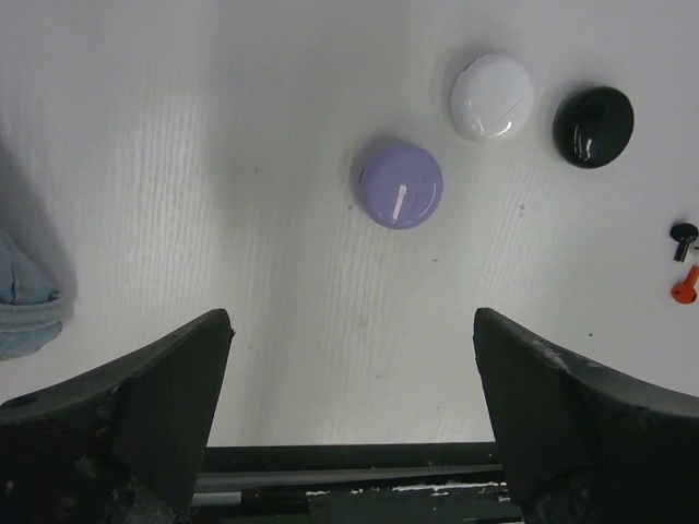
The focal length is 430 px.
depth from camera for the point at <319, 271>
26.2 centimeters
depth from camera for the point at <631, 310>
33.4 centimeters
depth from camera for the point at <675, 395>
7.6 centimeters
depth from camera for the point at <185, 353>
11.0 centimeters
